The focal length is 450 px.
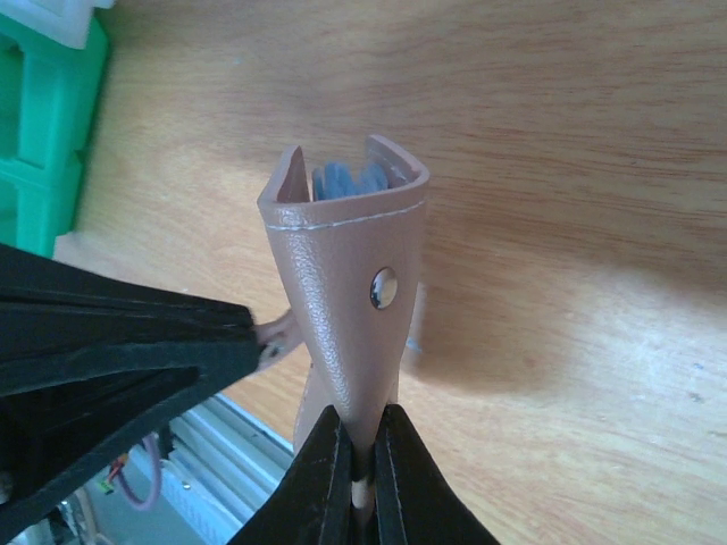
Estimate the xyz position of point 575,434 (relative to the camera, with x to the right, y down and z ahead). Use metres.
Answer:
(0.068, 0.052, 0.140)

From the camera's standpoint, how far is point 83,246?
406 mm

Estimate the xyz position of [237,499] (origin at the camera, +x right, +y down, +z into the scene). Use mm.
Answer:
(-89, 167, 321)

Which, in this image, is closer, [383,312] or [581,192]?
[383,312]

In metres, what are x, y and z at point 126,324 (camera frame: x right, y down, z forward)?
(-0.052, 0.012, 0.098)

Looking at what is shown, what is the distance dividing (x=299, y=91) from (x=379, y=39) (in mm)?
44

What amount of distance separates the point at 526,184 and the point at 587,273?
31 mm

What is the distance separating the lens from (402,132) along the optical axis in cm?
15.3

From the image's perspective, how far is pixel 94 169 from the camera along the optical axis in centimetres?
34.1

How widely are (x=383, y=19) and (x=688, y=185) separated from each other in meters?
0.103

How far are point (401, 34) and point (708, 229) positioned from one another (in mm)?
104

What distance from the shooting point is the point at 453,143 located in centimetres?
14.2

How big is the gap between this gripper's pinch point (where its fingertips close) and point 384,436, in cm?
2.0

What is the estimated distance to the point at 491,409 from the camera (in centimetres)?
15.9

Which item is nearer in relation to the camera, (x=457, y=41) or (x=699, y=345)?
(x=699, y=345)

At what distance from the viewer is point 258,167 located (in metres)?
0.209

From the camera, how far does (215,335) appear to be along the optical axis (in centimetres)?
10.8

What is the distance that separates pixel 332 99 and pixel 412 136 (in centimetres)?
4.0

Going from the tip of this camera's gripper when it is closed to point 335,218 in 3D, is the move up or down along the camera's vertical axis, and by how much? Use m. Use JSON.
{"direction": "up", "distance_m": 0.041}

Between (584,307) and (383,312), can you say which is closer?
(383,312)

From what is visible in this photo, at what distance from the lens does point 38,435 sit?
11.6cm

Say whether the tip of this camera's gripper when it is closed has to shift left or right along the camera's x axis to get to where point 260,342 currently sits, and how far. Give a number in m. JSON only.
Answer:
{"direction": "left", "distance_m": 0.027}

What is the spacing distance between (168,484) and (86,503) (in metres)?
0.369

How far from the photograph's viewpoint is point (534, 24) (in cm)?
11.7

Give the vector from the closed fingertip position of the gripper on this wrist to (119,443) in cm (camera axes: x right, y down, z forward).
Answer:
(-6.0, 0.9, 1.4)

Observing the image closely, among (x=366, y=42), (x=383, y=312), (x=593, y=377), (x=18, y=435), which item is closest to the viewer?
(x=383, y=312)

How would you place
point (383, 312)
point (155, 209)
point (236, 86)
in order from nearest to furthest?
point (383, 312)
point (236, 86)
point (155, 209)
